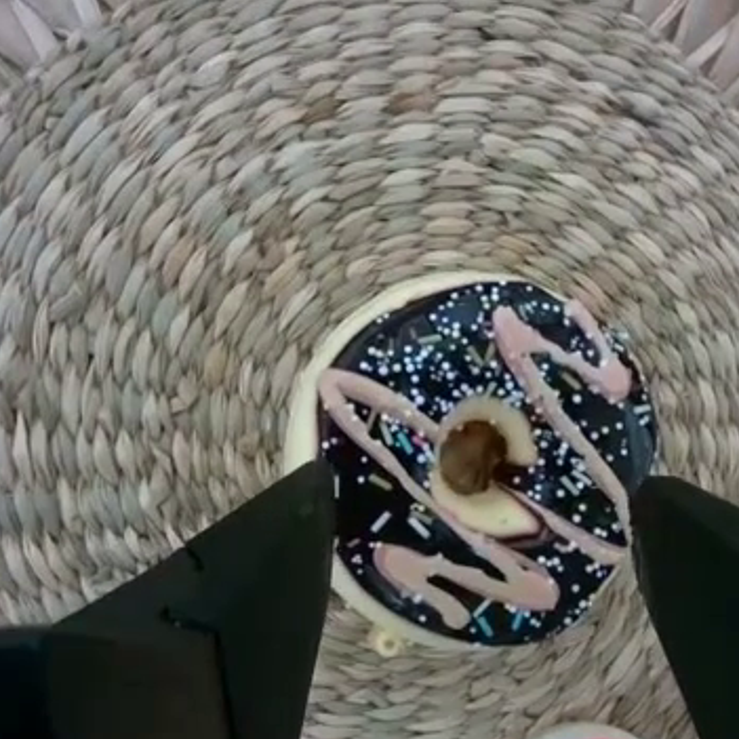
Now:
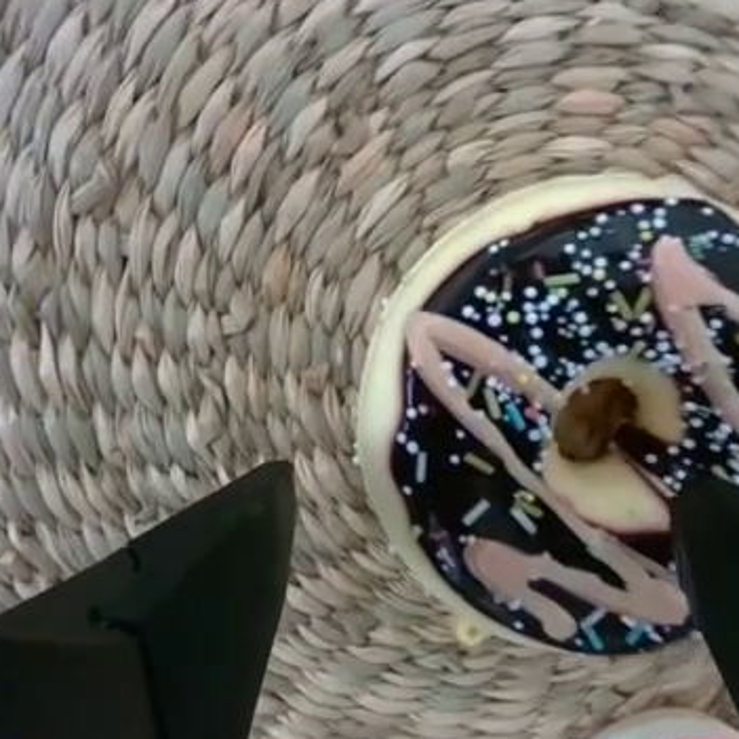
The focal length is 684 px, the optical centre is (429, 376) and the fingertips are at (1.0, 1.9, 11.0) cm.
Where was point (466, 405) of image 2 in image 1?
[366, 436]
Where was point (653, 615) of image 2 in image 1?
[530, 602]
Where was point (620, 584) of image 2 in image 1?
[500, 577]
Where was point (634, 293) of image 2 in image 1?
[483, 346]
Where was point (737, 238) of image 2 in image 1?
[552, 306]
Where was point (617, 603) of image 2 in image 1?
[500, 593]
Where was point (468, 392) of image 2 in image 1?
[367, 426]
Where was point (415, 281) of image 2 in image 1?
[325, 351]
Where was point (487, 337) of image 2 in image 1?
[379, 384]
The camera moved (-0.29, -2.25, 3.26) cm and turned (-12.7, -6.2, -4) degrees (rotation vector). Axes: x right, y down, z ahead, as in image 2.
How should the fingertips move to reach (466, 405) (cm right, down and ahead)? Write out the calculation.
Same point in image 1: (366, 436)
Lens distortion: small
Corrected for the turn = (366, 436) rotated by (12.7, 6.2, 4) degrees = (442, 282)
Disparity in y = 282 − 405 = -123 px
Pixels from centre = 282 − 376 = -94 px
Depth = (focal length × move down − pixels from centre × move ahead) / disparity = (684 × (-2.25) − (-94) × 3.26) / (-123) = (-1539 − (-306.44)) / (-123) = -1232.56 / (-123) = 10.0 cm
Right of the camera = (x − centre x) × depth / focal length = (466 − 429) × 10.0 / 684 = 0.5 cm
Down from the camera = (y − centre y) × depth / focal length = (405 − 376) × 10.0 / 684 = 0.4 cm
From the fingertips = (right, down, depth) − fingertips = (0.5, 0.4, 10.0) − (1.0, 1.9, 11.0) = (-0.5, -1.5, -1.0) cm
Between the fingers? maybe
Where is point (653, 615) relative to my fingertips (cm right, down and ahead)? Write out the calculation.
Same point in image 1: (530, 602)
Lens distortion: small
Corrected for the turn = (530, 602) rotated by (12.7, 6.2, 4) degrees = (590, 454)
Disparity in y = 454 − 615 = -161 px
Pixels from centre = 454 − 376 = 78 px
Depth = (focal length × move down − pixels from centre × move ahead) / disparity = (684 × (-2.25) − 78 × 3.26) / (-161) = (-1539 − 254.28) / (-161) = -1793.28 / (-161) = 11.1 cm
Right of the camera = (x − centre x) × depth / focal length = (653 − 429) × 11.1 / 684 = 3.6 cm
Down from the camera = (y − centre y) × depth / focal length = (615 − 376) × 11.1 / 684 = 3.9 cm
From the fingertips = (right, down, depth) − fingertips = (3.6, 3.9, 11.1) − (1.0, 1.9, 11.0) = (2.6, 2.0, 0.1) cm
Between the fingers? no
